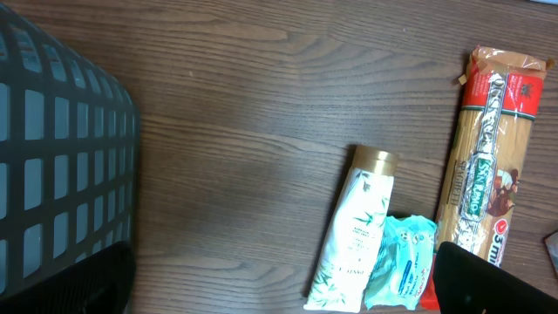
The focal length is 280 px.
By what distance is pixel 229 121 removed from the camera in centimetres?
33.8

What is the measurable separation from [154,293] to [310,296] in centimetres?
19.4

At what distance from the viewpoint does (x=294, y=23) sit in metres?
0.333

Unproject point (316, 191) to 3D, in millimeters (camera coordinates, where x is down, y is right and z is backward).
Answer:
(41, 44, -350)

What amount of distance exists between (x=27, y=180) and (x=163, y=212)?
20.3 cm

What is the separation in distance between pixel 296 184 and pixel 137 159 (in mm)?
190

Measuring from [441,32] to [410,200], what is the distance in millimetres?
210

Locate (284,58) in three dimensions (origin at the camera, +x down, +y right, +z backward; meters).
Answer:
(-0.118, 0.005, -0.335)

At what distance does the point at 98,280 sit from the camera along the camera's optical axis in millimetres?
77

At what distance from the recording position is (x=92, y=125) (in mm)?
213

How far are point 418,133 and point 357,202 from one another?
0.403 feet

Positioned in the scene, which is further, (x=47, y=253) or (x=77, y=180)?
(x=77, y=180)

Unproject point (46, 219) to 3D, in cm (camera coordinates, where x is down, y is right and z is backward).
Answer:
(3.6, -13.8, -16.5)

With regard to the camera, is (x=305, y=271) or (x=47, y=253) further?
(x=305, y=271)

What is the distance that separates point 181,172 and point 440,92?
332 mm

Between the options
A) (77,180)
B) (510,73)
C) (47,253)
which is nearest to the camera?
(47,253)

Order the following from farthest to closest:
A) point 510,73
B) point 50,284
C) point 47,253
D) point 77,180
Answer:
point 510,73, point 77,180, point 47,253, point 50,284

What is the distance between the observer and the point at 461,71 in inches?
13.70

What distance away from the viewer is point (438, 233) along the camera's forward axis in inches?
13.76

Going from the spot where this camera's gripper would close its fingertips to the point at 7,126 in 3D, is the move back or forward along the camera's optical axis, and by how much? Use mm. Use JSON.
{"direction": "forward", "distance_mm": 37}

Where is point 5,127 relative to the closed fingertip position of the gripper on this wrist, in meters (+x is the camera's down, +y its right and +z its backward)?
(-0.048, -0.127, -0.036)

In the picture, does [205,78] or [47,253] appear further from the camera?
[205,78]

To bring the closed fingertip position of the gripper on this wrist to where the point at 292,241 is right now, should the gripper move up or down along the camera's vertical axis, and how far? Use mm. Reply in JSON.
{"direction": "down", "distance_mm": 70}

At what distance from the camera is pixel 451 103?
0.351 meters

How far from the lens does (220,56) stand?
331 mm

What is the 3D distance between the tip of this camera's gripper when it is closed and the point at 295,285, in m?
0.294

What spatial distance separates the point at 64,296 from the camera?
0.067 m
